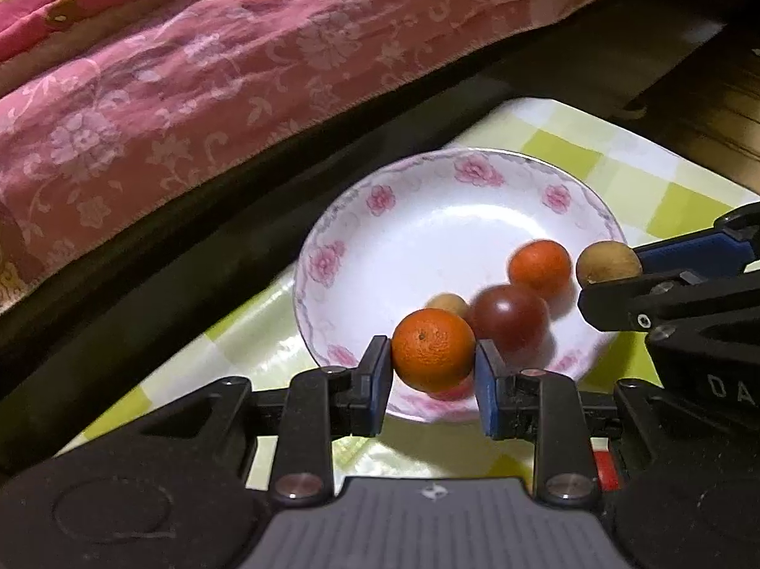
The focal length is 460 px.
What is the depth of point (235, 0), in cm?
23.3
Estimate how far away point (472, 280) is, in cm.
26.4
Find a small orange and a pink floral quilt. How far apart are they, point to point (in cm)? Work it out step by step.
Small orange: at (433, 349), depth ≈ 14.0 cm
Pink floral quilt: at (307, 17), depth ≈ 25.1 cm
Gap across the image ≈ 18.7 cm
Depth gap = 25.1 - 14.0 = 11.1 cm
Straight-line distance = √(gap across the image² + depth gap²) = √(18.7² + 11.1²) = 21.7 cm
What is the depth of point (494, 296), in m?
0.212
